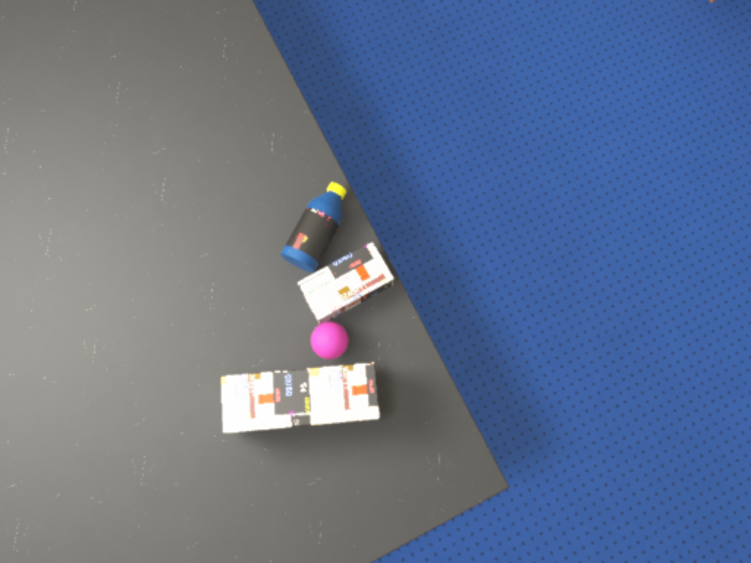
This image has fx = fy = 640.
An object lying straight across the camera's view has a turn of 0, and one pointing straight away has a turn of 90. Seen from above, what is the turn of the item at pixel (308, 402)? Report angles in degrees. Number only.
5
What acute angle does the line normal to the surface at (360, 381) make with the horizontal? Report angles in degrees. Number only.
90
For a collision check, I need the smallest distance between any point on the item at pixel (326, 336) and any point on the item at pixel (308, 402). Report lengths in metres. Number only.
0.018
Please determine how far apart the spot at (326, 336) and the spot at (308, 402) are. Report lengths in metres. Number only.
0.108
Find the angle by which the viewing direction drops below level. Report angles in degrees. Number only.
77
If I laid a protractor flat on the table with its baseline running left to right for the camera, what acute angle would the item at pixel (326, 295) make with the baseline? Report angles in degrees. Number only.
29
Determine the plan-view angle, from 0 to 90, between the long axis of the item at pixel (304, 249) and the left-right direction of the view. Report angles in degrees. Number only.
64
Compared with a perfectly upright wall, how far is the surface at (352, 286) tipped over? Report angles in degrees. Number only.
90
